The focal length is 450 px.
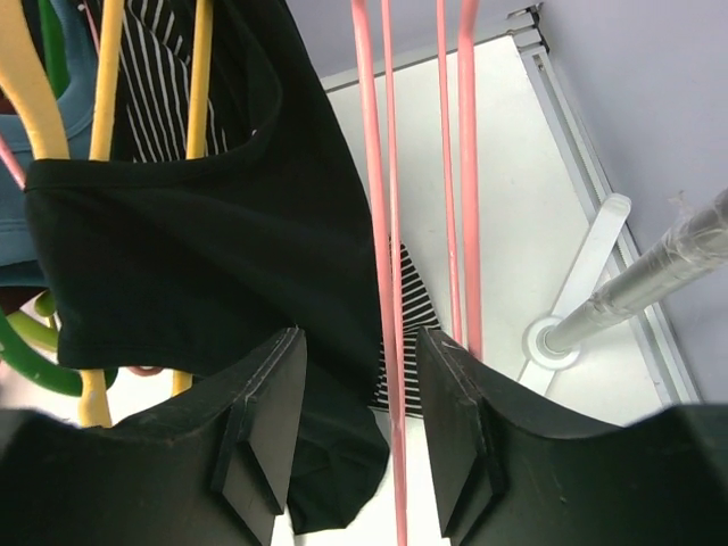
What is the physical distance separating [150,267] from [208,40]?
0.472ft

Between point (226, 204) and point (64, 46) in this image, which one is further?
point (64, 46)

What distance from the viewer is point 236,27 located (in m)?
0.26

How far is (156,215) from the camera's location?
187mm

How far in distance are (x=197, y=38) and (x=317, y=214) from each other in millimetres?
125

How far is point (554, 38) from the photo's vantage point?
596 mm

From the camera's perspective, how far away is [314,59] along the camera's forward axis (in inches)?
24.23

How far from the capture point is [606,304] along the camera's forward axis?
0.846ft

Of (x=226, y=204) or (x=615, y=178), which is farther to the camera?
(x=615, y=178)

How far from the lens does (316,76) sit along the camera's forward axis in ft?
0.99

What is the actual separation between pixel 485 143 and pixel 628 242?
0.695 ft

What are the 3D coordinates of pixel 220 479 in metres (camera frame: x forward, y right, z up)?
(0.062, -0.020, -0.029)

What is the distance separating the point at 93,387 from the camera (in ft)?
0.56

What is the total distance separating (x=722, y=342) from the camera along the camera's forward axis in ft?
1.45

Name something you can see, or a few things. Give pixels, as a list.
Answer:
- pale-pink hanger (385, 284)

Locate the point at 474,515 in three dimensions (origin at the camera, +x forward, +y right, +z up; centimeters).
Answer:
(7.3, 1.9, -4.0)

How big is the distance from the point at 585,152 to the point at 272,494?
0.59 metres

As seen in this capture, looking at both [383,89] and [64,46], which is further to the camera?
[383,89]
